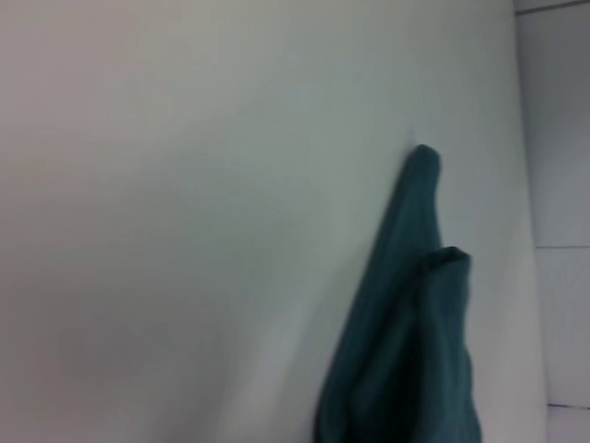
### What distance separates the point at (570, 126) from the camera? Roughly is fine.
874 mm.

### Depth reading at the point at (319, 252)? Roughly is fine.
205 mm.

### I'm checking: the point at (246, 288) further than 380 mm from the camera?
No.

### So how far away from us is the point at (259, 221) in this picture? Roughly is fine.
167 mm.

